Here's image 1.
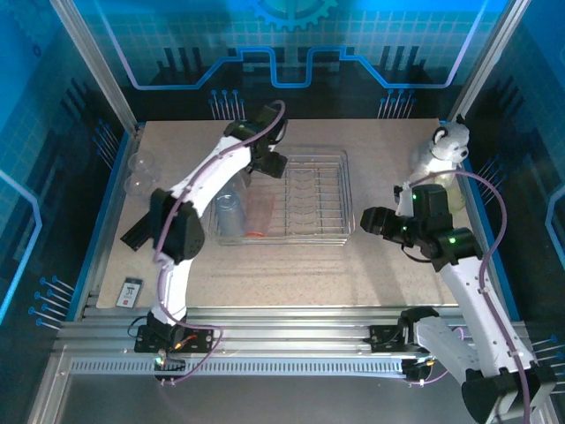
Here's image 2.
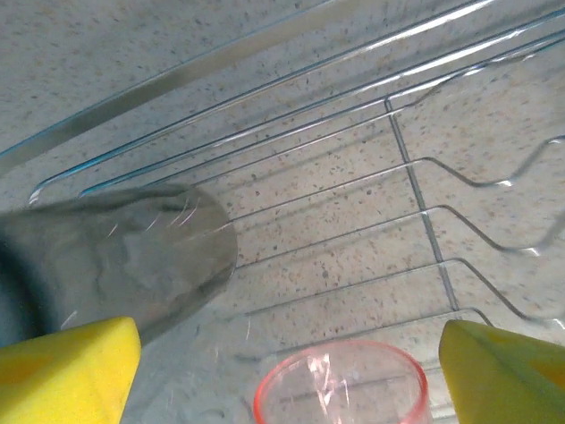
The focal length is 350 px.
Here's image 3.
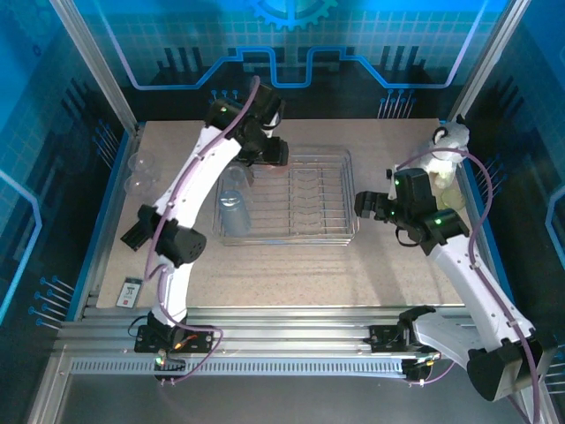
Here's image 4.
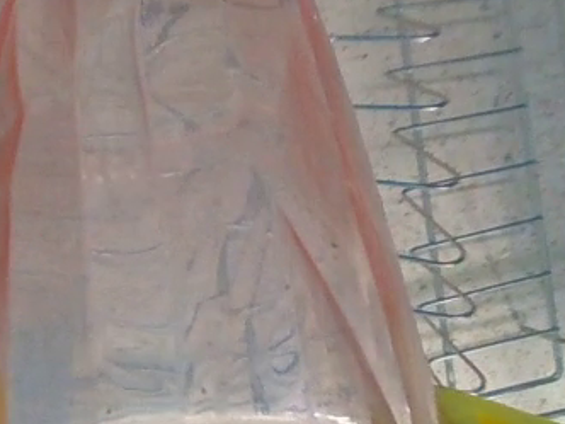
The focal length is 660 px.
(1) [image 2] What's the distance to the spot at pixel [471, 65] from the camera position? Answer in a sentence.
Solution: It's about 21.7 cm away.
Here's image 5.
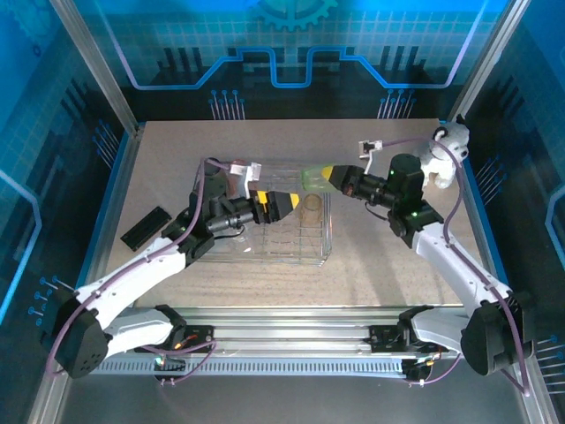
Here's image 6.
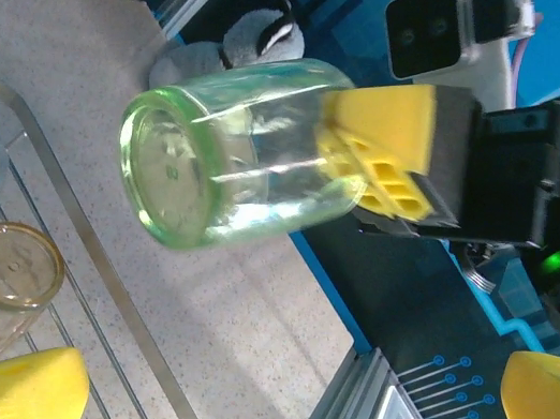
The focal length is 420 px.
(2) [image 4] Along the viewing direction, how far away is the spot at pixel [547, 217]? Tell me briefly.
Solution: Depth: 40.5 cm.
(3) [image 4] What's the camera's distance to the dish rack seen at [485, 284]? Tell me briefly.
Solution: About 39.9 cm.
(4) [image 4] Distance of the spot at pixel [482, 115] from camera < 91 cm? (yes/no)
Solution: yes
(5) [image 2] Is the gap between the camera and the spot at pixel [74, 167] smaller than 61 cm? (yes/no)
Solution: yes
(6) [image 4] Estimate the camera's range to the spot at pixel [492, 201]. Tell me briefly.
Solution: 39.4 cm.
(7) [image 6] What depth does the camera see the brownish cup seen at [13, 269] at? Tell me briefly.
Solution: Approximately 23.5 cm.
